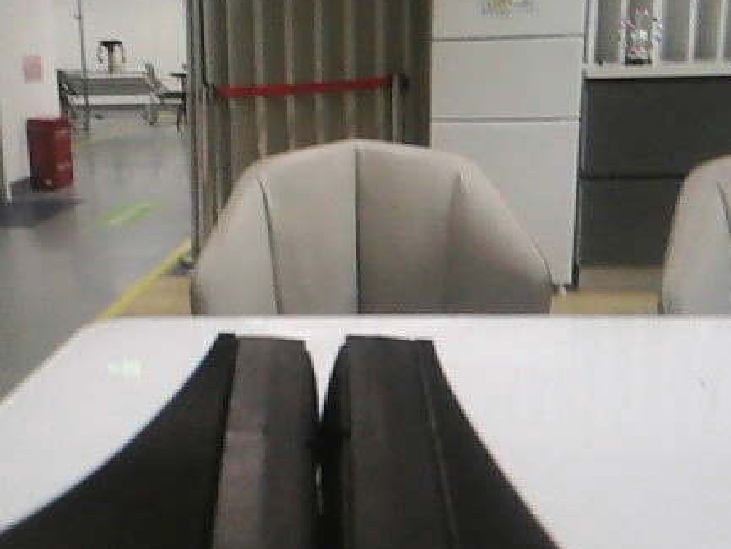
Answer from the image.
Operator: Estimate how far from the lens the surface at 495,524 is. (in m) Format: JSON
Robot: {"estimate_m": 0.083}
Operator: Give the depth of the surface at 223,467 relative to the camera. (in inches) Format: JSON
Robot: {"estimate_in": 3.4}
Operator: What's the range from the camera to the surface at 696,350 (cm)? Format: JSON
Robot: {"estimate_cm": 85.5}
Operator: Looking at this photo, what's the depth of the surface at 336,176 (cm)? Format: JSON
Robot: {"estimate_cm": 126.2}
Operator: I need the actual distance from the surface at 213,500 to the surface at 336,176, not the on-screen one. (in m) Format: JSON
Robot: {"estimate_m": 1.192}
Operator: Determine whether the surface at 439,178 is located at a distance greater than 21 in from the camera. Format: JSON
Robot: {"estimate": true}
